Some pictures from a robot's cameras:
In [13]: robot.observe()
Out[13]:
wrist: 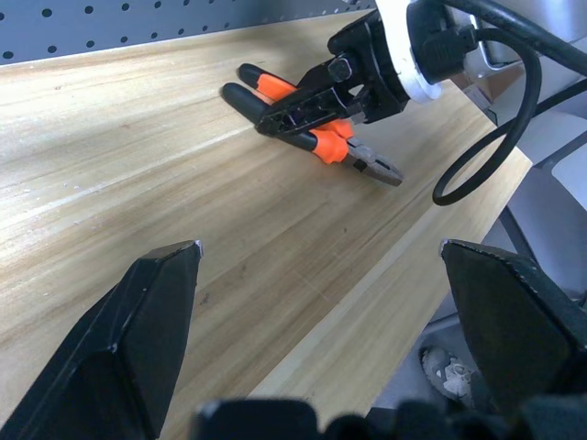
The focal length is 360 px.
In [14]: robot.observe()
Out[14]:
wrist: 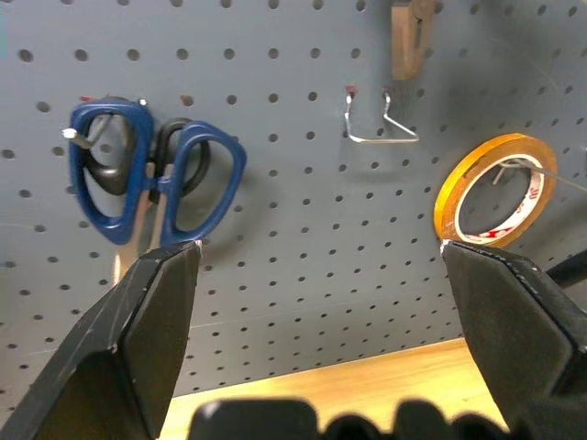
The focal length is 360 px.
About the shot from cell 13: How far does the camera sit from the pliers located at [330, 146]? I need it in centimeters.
28.0 centimetres
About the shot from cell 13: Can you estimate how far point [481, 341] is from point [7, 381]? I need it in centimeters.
18.0 centimetres
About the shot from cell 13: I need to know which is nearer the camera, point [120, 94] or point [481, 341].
point [481, 341]
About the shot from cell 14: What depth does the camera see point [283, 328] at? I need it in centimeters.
32.8 centimetres
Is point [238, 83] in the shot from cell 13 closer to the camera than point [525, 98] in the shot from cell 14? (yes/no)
no
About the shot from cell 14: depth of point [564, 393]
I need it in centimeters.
6.3 centimetres
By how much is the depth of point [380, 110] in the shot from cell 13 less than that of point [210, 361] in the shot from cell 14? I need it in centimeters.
8.8 centimetres
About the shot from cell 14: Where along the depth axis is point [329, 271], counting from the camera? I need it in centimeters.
30.1 centimetres
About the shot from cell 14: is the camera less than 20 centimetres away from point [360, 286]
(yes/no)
no
